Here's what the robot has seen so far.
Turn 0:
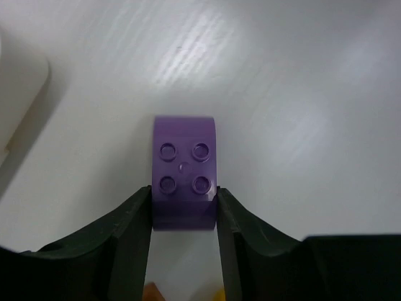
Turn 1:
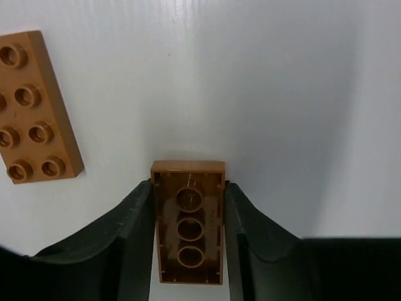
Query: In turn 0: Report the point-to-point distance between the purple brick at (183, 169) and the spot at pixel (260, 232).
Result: It comes to 57 millimetres.
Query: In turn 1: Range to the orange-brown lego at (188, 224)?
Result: I'd estimate 147 millimetres.
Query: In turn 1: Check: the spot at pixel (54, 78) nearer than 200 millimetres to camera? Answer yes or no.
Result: yes
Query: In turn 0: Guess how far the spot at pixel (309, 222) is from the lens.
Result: 177 millimetres from the camera.
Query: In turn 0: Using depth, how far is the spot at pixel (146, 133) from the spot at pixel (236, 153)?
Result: About 53 millimetres apart.
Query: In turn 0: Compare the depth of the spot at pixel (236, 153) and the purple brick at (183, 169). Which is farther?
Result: That's the spot at pixel (236, 153).
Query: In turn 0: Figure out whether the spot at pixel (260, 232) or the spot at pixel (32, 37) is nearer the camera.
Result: Pretty sure it's the spot at pixel (260, 232).
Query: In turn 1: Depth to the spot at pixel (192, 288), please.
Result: Close to 175 millimetres.
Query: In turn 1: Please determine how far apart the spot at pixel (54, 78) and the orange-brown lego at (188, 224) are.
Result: roughly 86 millimetres
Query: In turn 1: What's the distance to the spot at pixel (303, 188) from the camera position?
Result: Estimated at 147 millimetres.
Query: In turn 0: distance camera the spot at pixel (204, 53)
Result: The depth is 155 millimetres.
